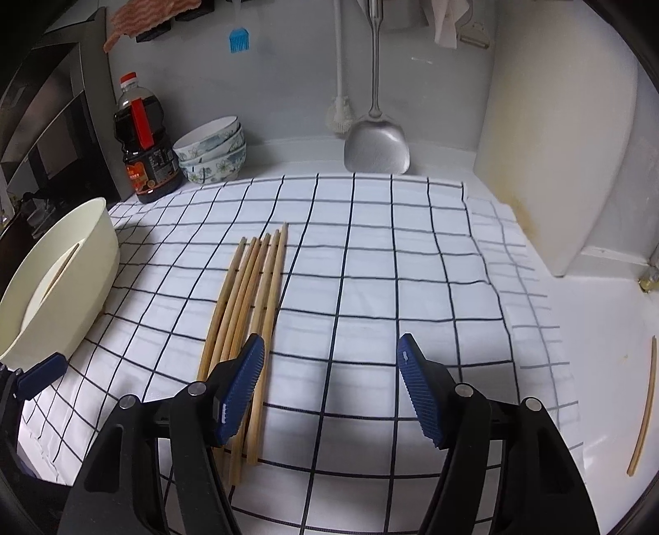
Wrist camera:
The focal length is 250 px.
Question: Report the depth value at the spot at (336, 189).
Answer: approximately 30.1 centimeters

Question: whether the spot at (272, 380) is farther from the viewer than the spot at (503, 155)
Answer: no

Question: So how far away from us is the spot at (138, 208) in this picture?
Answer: approximately 35.4 centimeters

